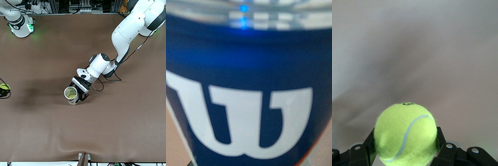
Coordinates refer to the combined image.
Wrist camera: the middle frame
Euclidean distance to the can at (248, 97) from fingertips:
13 cm.
